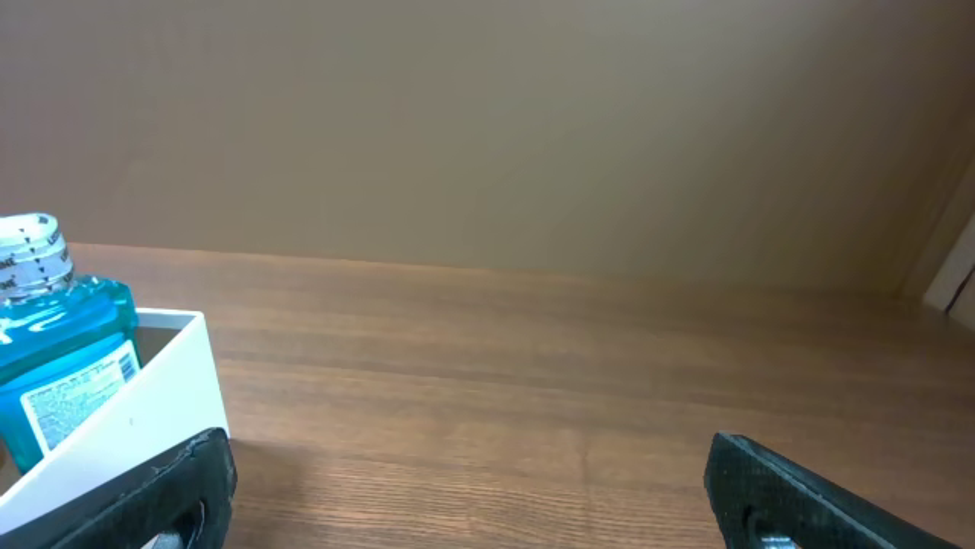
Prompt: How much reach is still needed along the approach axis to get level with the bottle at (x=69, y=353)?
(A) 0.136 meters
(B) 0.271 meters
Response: A

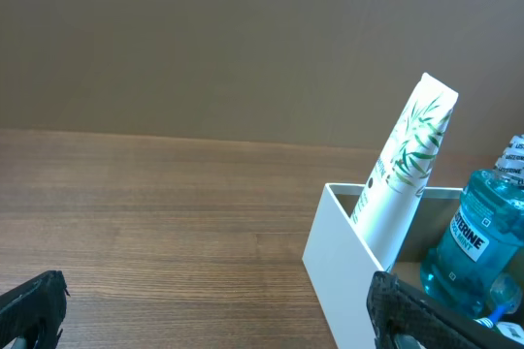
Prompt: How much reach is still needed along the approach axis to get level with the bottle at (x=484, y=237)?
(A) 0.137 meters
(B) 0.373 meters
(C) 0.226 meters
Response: A

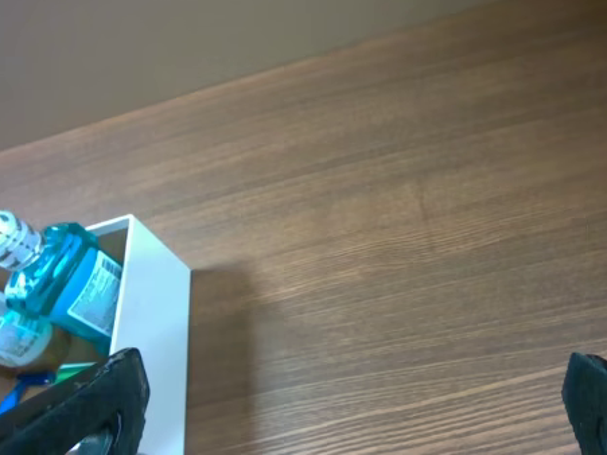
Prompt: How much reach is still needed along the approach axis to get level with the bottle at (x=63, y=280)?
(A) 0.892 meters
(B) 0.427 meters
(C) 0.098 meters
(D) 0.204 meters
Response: D

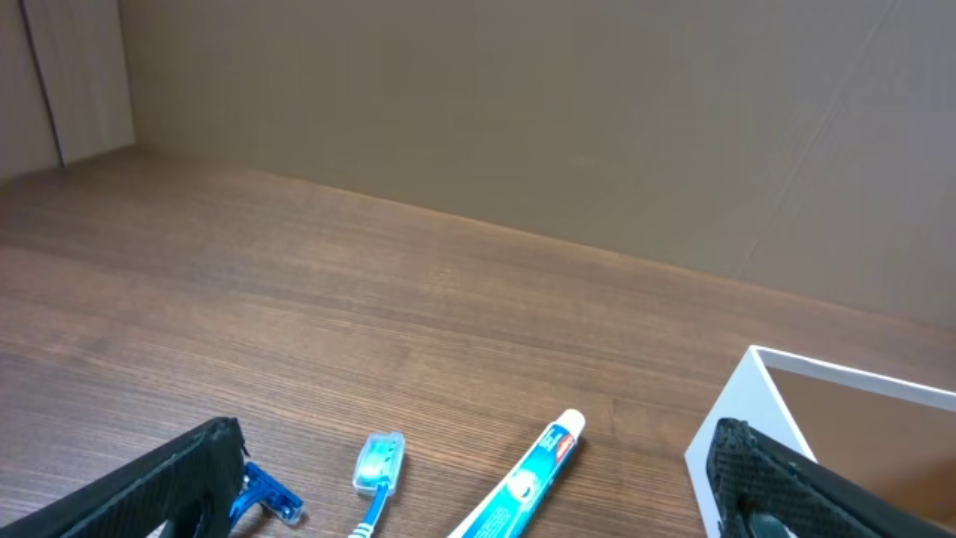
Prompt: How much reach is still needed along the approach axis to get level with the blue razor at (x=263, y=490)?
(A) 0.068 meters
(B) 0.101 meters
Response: B

